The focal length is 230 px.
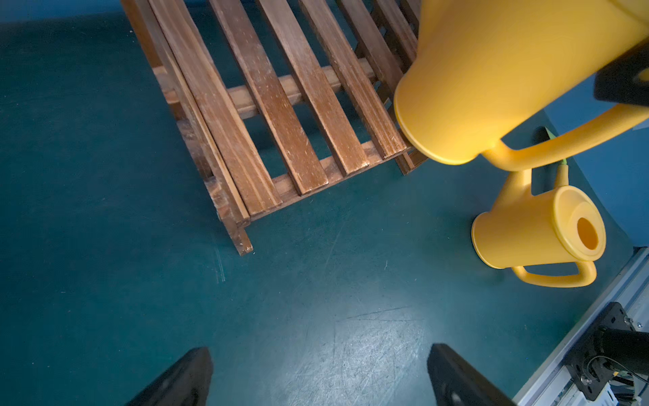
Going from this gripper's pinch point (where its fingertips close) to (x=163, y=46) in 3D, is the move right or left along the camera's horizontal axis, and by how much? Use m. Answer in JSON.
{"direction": "left", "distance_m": 0.101}

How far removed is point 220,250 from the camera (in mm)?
272

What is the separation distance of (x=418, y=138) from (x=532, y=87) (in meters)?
0.07

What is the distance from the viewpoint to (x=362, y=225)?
334 mm

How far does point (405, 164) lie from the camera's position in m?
0.37

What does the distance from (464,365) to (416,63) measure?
0.612ft

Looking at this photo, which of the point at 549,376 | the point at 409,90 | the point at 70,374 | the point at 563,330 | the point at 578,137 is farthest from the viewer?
the point at 563,330

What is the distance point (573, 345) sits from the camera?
1.298ft

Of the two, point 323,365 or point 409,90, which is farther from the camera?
point 323,365

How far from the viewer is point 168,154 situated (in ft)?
0.92

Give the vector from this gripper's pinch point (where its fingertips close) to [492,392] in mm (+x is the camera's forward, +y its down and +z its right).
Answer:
(-31, -3, 49)

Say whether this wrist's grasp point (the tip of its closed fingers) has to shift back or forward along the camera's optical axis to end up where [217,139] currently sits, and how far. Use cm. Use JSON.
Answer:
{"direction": "forward", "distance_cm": 4.9}

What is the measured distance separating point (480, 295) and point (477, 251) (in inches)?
2.64

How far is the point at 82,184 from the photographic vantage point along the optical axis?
0.25 meters

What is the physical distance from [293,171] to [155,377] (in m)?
0.24

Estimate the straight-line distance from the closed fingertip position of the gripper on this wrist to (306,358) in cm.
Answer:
20.9

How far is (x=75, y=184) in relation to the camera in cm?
24.7

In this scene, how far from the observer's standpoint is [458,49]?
0.14 m

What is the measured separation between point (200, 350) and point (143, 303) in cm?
21.0

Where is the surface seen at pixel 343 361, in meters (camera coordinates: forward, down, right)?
(0.284, 0.172, 0.028)

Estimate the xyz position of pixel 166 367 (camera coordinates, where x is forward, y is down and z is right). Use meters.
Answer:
(0.232, 0.146, -0.159)

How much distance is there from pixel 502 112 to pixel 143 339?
1.194 feet

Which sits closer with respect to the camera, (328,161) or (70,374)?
(328,161)

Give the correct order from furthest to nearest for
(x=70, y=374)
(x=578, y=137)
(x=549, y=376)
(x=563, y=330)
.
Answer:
(x=563, y=330), (x=549, y=376), (x=70, y=374), (x=578, y=137)

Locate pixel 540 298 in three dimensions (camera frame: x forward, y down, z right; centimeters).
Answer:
(40.5, 14.0, 39.3)

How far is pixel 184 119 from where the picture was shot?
155 mm

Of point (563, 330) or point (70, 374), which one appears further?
point (563, 330)
